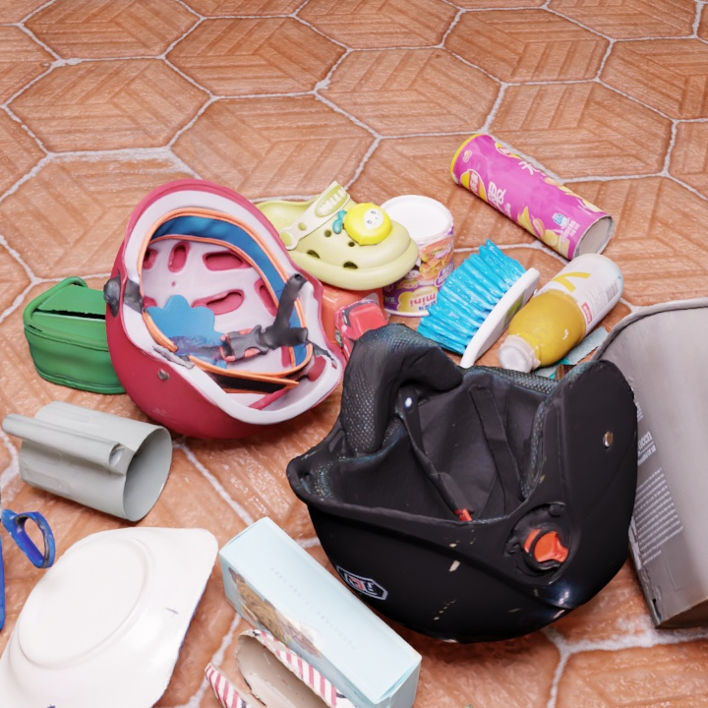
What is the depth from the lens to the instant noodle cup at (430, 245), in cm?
98.9
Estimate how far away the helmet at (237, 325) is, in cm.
83.5
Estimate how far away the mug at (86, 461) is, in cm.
76.4
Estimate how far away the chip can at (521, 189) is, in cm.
109.3
